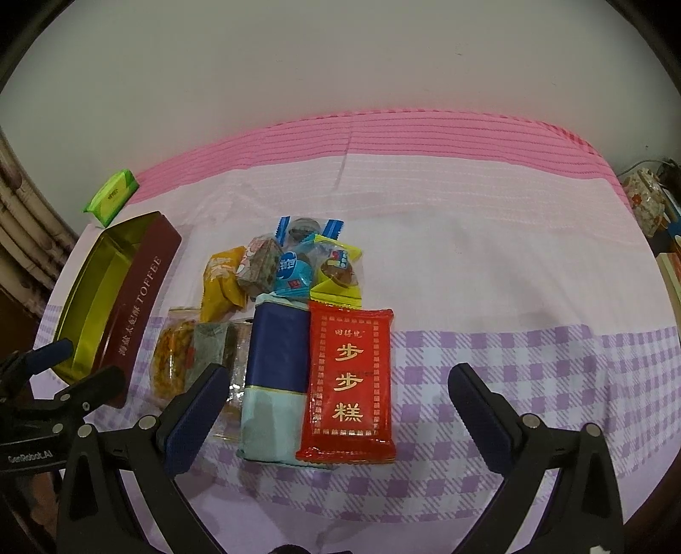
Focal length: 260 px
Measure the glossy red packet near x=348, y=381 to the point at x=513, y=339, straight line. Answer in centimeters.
12.9
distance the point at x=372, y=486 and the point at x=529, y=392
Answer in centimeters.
12.8
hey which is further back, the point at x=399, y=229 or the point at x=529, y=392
point at x=399, y=229
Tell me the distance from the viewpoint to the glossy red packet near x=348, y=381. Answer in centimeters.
16.0
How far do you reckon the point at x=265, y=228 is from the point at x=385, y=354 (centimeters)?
18.3
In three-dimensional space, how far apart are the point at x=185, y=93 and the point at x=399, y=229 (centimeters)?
49.6
